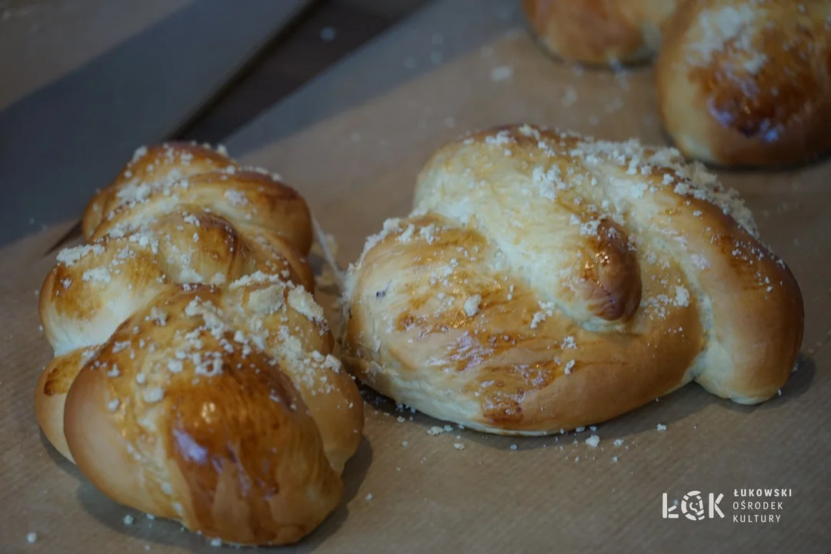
Q1. Hey, which is nearer the camera, the surface at (686, 63) or the surface at (605, 456)?
A1. surface at (605, 456)

Q2. i need the depth for the surface at (496, 335)
(in cm) Digits only.
A2. 34.9

Q3. Give the 3D distance separating the surface at (686, 63) and the golden brown bread roll seen at (566, 285). (in cm) Digits only.
A3. 14.6

Q4. Judge whether the golden brown bread roll seen at (566, 285) lies more than 60 cm away from the camera. Return a boolean.
A4. false

Q5. How far into the scene is the surface at (66, 277), counting from the camera (cm)? Digits only.
A5. 35.0

